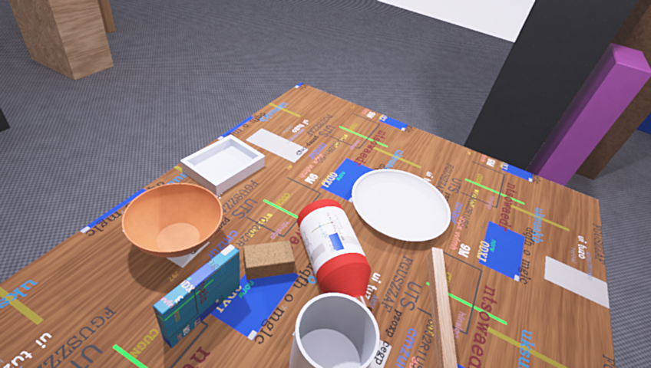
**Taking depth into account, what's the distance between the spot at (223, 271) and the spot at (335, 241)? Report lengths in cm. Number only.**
13

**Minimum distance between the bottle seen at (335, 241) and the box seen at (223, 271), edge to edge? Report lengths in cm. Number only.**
9

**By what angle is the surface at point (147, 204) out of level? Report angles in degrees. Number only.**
63

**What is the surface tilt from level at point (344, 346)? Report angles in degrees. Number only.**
0

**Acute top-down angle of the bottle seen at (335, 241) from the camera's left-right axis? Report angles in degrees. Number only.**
72

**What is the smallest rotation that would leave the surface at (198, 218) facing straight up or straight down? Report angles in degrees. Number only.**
47

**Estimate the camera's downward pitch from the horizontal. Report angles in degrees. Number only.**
41

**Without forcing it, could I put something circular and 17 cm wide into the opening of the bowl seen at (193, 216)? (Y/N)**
N

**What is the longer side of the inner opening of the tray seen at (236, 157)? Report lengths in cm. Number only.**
9

